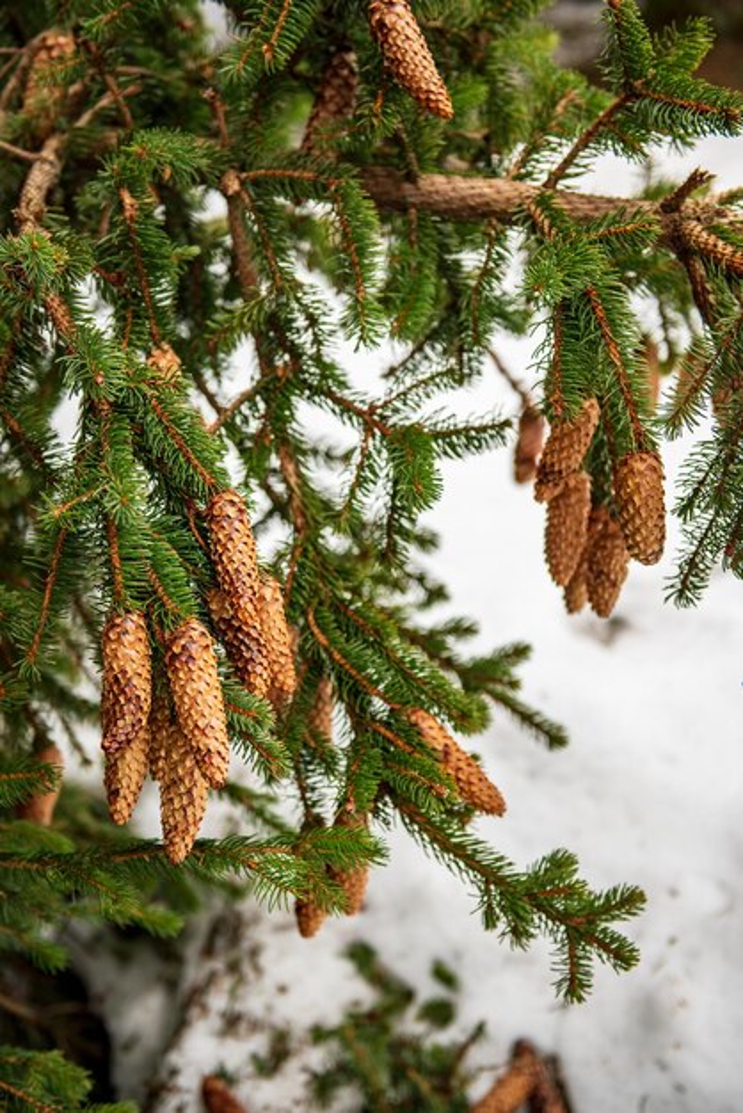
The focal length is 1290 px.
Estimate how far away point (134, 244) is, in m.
1.09
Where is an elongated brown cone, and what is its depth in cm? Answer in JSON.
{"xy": [199, 697], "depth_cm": 88.2}
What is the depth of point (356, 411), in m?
1.17
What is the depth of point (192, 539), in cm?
97.6
